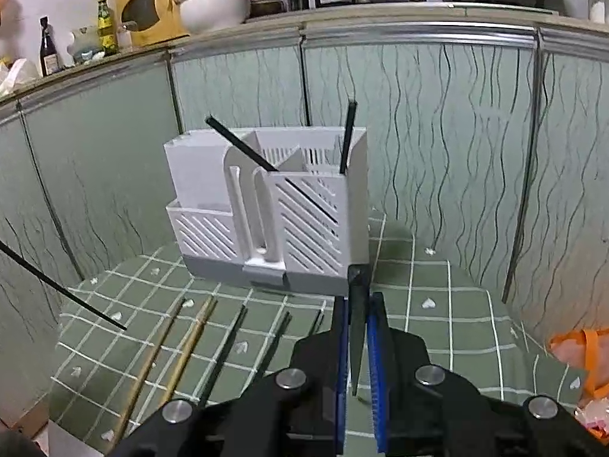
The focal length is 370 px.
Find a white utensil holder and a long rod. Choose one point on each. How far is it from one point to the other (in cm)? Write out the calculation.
White utensil holder: at (246, 224), depth: about 39.8 cm
Long rod: at (114, 324), depth: about 38.4 cm
Gap in the image plane: about 22.7 cm
Depth gap = 39.8 - 38.4 = 1.4 cm
Total distance = sqrt(gap in the image plane^2 + depth gap^2) = sqrt(22.7^2 + 1.4^2) = 22.7 cm
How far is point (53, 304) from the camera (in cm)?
65.7
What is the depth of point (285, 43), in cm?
68.2
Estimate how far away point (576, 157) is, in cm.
52.2
